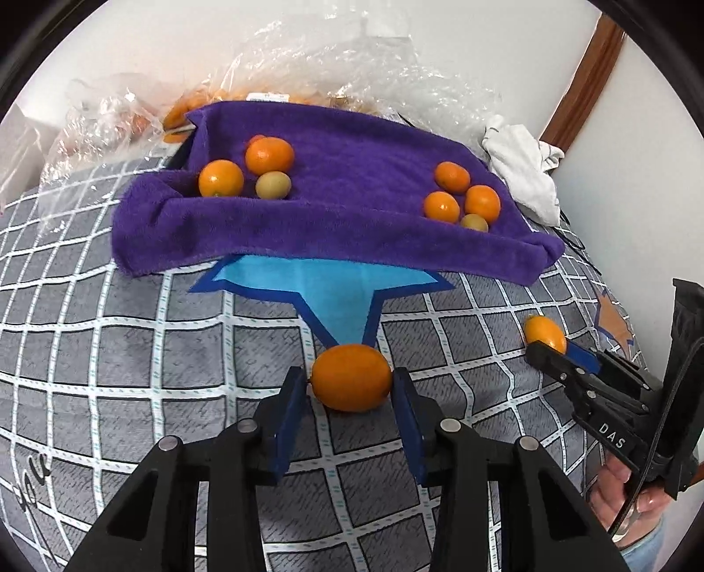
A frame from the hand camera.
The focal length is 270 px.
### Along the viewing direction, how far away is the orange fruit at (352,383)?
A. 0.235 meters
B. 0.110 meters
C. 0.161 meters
B.

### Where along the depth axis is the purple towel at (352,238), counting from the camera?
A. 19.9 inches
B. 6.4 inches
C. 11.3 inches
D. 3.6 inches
B.

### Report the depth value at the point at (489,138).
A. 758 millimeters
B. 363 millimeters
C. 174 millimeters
B.

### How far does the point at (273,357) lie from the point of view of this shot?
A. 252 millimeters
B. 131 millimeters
B.

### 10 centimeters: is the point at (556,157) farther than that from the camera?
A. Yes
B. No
A.

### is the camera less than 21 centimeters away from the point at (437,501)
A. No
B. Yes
B.

